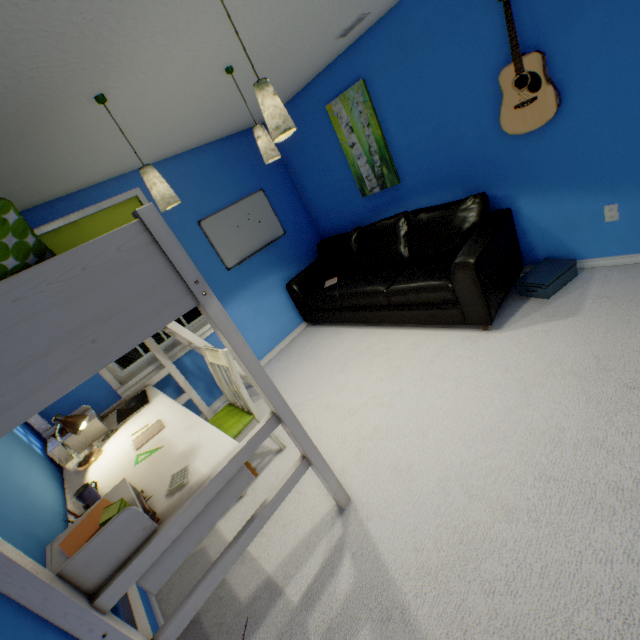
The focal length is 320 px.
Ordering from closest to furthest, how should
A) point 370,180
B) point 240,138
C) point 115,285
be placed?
1. point 115,285
2. point 370,180
3. point 240,138

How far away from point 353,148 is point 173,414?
312cm

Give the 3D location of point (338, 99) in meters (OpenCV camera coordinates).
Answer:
(0.19, -2.23, 3.24)

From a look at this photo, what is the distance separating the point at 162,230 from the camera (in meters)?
1.25

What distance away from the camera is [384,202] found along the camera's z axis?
144 inches

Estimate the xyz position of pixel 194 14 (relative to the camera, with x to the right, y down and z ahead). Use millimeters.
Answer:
(-552, -1344, 1408)

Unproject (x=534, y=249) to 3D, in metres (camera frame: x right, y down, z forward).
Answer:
(1.97, -0.65, 2.94)

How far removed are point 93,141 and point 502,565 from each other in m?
3.22

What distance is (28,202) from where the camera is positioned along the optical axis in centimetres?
250

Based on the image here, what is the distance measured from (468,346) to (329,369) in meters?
1.33

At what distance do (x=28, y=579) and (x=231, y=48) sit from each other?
2.57m

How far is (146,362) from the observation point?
3256 millimetres

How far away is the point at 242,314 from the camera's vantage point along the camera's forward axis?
3.88 m

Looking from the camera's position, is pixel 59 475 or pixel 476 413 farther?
pixel 59 475

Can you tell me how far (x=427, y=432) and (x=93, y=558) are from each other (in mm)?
1790

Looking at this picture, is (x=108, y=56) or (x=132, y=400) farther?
(x=132, y=400)

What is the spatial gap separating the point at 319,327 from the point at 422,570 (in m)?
3.03

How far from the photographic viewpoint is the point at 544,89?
7.25ft

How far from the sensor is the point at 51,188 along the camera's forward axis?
2469 millimetres

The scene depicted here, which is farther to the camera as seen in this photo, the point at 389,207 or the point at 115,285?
the point at 389,207

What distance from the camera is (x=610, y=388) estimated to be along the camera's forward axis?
5.84 feet

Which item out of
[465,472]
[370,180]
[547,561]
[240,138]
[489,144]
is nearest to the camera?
[547,561]

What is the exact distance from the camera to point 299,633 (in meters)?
1.48
